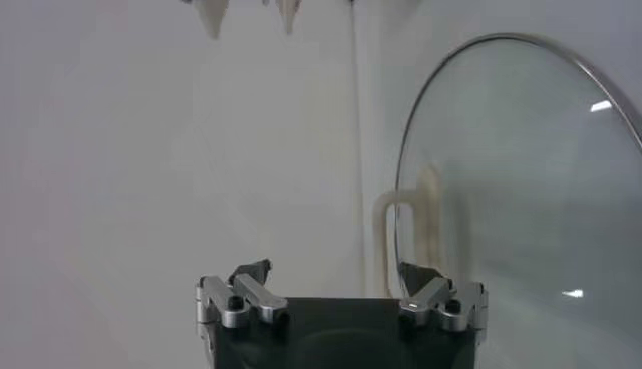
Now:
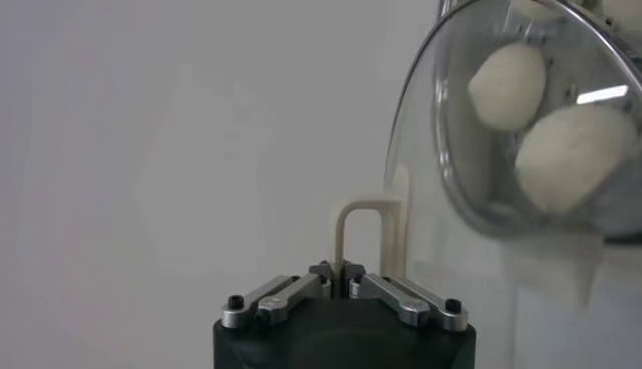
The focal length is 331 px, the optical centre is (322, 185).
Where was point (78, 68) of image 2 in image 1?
out of view
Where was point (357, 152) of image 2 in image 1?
[194, 56]
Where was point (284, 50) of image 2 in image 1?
out of view
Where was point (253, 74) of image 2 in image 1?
out of view
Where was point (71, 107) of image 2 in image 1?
out of view
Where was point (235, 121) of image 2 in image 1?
[64, 31]
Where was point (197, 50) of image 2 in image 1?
out of view
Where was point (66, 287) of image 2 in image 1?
out of view
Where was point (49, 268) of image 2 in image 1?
out of view
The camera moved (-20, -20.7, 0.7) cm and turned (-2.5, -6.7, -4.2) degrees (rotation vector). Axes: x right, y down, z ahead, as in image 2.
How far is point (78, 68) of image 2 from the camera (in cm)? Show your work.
Same point in image 1: out of view, so can't triangulate
Estimated depth ≈ 55.7 cm
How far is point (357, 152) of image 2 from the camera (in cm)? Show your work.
Same point in image 1: (194, 56)
Lens distortion: small
Without the rotation = (194, 56) rotated by (2.5, 6.7, 4.2) degrees = (245, 36)
Parallax in y = 36 - 152 = -116 px
Pixels from centre = 36 - 185 = -149 px
Depth = (focal length × move down - pixels from centre × move ahead) / parallax = (331 × (-20.7) - (-149) × 0.7) / (-116) = (-6851.7 - (-104.3)) / (-116) = -6747.4 / (-116) = 58.2 cm
